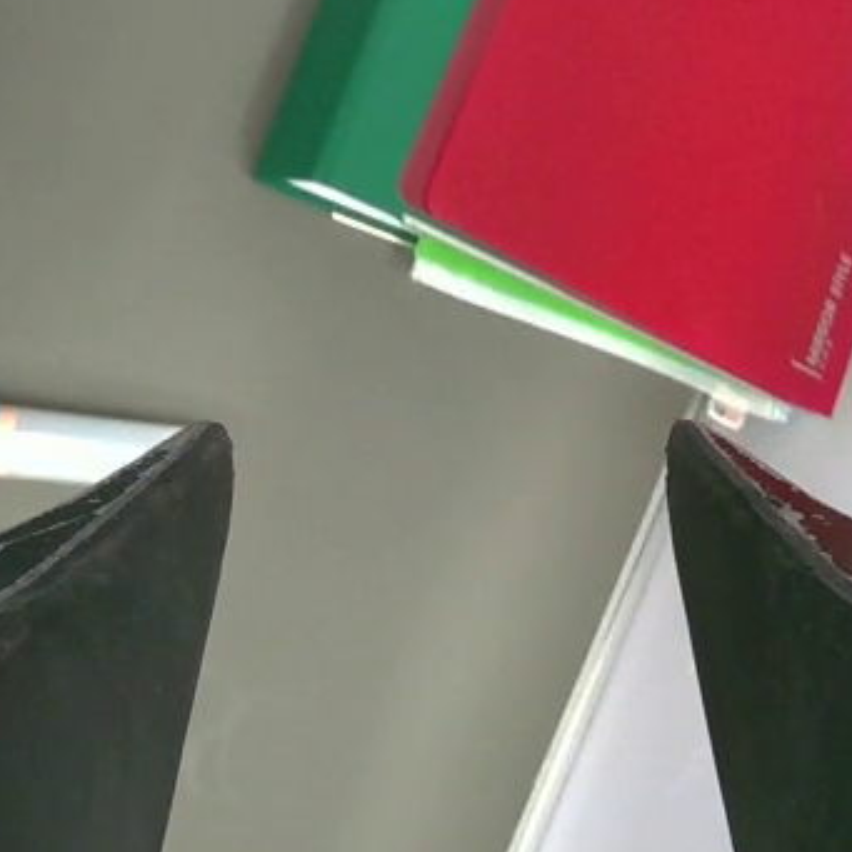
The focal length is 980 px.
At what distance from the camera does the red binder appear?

38.8 cm

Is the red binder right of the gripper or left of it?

Right

